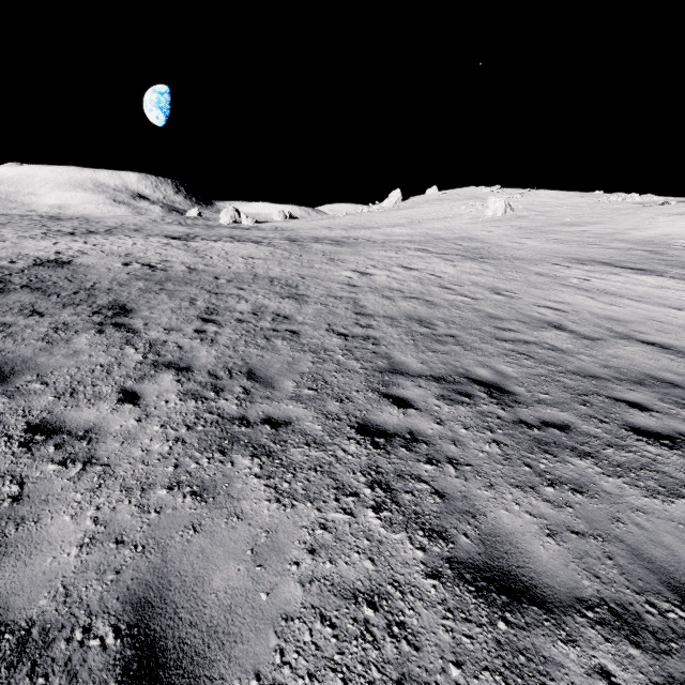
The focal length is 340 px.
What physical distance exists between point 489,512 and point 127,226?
178 feet

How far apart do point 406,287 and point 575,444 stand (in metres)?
10.4

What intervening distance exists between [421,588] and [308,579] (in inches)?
34.7

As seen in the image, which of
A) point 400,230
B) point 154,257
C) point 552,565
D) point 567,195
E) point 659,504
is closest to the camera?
point 552,565

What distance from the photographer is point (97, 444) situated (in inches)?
159

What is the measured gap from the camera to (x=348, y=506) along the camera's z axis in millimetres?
3396

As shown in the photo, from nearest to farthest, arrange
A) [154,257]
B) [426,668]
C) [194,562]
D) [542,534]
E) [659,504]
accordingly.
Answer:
1. [426,668]
2. [194,562]
3. [542,534]
4. [659,504]
5. [154,257]

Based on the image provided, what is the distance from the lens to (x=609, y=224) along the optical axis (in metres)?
32.9

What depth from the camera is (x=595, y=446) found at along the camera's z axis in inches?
183

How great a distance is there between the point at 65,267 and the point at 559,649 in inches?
757

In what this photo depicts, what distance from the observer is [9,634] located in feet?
7.27

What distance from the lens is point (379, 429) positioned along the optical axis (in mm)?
4707

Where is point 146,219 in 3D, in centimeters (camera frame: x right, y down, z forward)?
(-3389, -2114, 5909)

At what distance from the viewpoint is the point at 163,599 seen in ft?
8.11

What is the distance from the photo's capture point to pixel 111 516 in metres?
3.11

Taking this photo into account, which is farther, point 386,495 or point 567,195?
point 567,195

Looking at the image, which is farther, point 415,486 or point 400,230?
point 400,230

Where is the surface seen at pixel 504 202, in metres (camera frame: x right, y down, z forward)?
(19.85, -17.10, 41.94)

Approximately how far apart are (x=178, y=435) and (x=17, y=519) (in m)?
1.57

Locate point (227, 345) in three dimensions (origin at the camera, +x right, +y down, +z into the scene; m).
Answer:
(-2.48, 0.06, 7.37)

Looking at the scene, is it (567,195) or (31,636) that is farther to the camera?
(567,195)

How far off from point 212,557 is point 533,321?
10779 millimetres

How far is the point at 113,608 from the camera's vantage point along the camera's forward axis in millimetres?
2398
